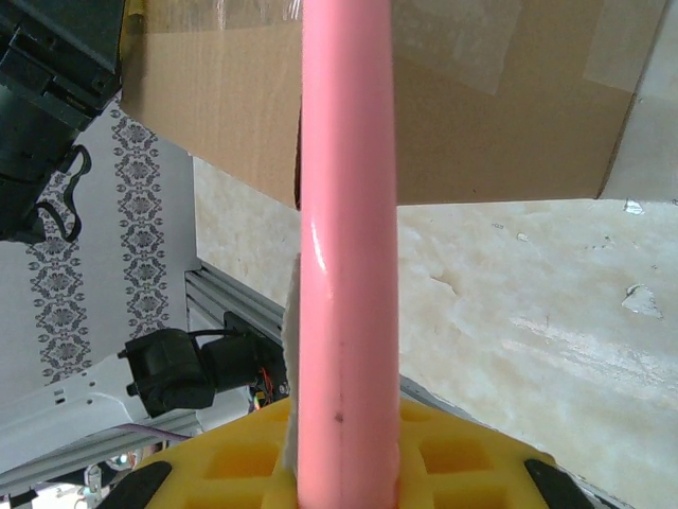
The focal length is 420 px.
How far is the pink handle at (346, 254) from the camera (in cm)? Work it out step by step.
True size ≈ 1.3 cm
Endpoints: (302, 254), (396, 254)
Apparent size = 396 - 302 = 94 px
Depth = focal length * true size / apparent size = 420 * 1.3 / 94 = 5.8 cm
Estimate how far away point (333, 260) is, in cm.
5.5
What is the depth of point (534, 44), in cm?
13.0
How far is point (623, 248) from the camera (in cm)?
19.0
